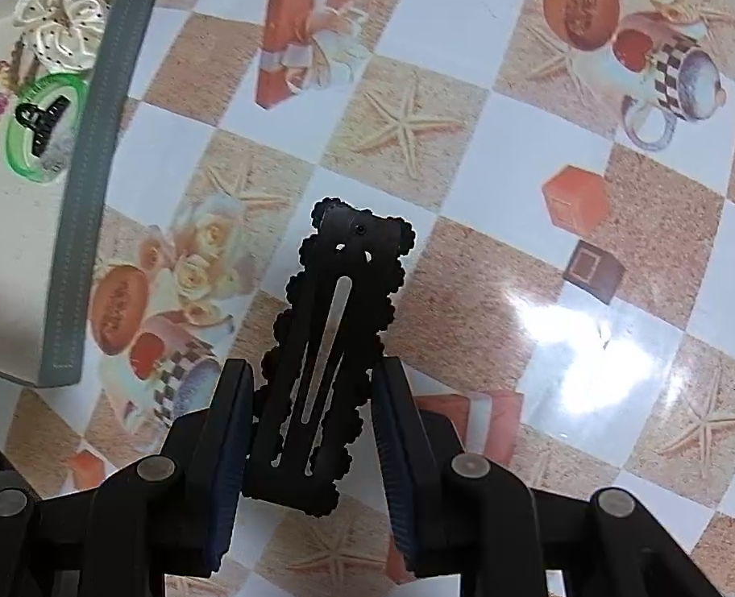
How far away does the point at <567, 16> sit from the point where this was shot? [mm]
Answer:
Around 212mm.
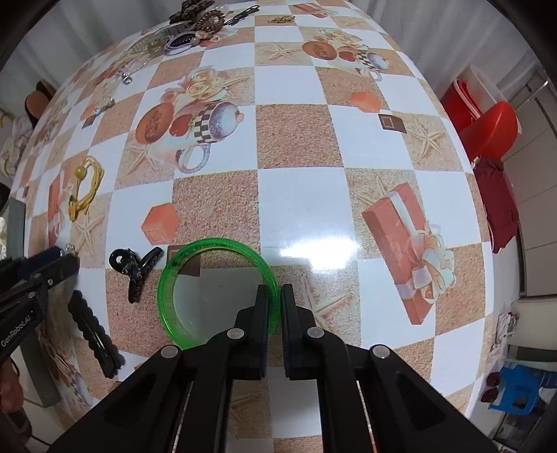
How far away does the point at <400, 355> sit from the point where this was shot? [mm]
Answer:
Around 117mm.
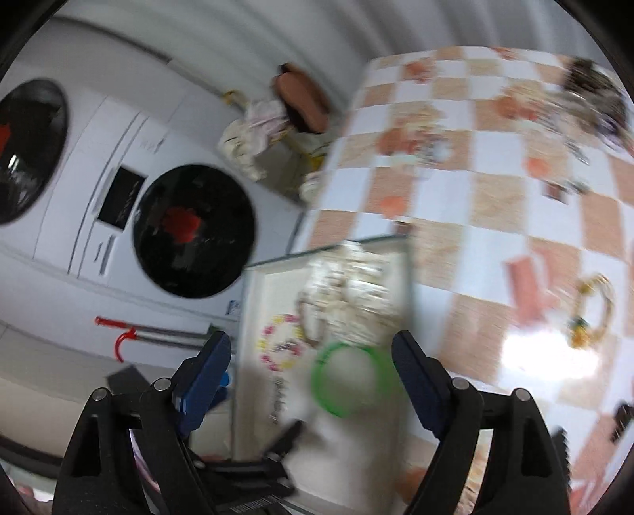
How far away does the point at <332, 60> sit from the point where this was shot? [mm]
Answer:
Around 530mm.
